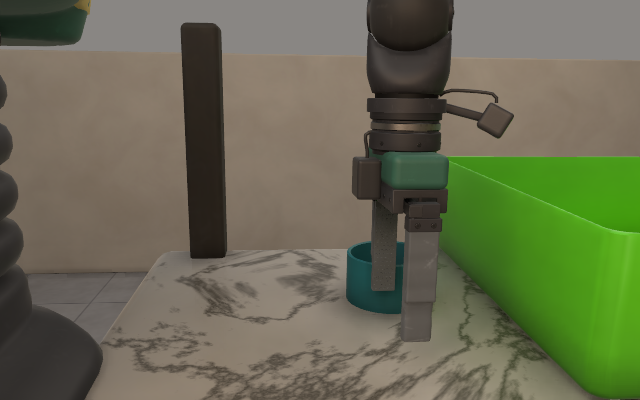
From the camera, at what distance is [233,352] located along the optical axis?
1.595ft

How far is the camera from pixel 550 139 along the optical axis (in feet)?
10.50

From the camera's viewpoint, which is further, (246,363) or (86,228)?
(86,228)

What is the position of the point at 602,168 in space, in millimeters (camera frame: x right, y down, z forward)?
(453, -51, 833)

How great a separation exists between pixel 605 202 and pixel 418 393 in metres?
0.59

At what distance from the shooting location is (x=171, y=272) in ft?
2.27

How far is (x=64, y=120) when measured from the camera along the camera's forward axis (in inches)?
115.87

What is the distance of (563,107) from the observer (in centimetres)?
316.4

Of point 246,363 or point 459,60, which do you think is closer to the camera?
point 246,363

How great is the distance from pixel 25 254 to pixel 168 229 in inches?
33.53

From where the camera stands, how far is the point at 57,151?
2.98 metres

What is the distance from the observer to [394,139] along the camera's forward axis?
1.445ft

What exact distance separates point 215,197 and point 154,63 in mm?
2444

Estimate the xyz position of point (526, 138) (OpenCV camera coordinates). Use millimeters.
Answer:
(1266, -377, 3187)

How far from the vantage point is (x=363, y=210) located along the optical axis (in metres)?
3.20

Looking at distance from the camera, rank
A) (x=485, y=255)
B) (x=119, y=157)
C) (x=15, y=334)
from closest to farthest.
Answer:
(x=15, y=334) < (x=485, y=255) < (x=119, y=157)

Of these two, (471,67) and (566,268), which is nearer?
(566,268)

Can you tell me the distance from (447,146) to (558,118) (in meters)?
0.70

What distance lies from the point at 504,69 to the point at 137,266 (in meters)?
2.50

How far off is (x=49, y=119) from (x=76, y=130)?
15.5 cm

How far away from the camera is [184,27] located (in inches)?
26.80

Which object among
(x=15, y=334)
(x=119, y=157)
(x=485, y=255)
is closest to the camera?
(x=15, y=334)

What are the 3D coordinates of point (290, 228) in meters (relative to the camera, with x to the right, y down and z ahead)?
(-0.181, 0.175, 3.186)
